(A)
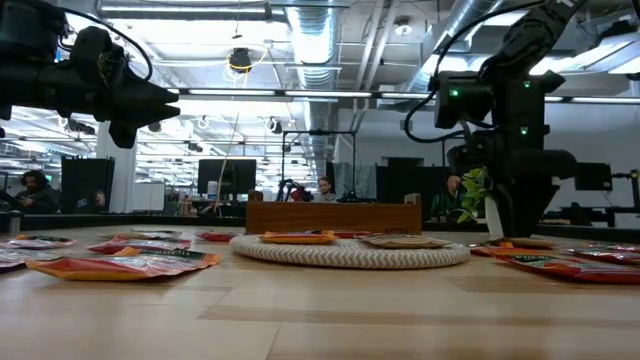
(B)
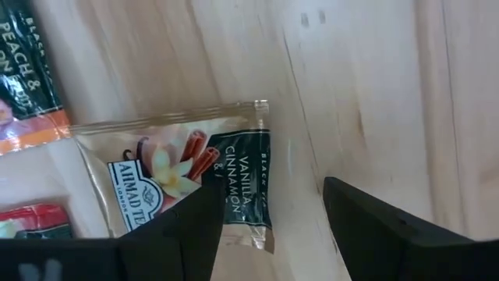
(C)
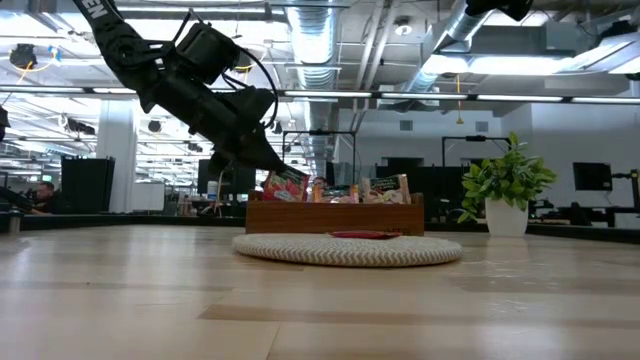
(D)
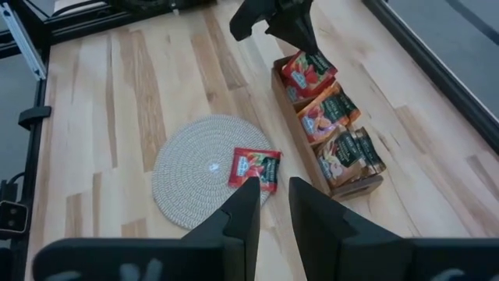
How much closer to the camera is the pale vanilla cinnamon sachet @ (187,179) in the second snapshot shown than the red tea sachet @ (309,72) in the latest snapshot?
0.301 m

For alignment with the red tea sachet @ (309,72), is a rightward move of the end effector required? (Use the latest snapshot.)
yes

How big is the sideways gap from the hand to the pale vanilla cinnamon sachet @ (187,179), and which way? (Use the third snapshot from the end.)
left: 0.037 m

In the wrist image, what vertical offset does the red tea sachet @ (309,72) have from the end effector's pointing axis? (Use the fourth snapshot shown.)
up: 0.018 m

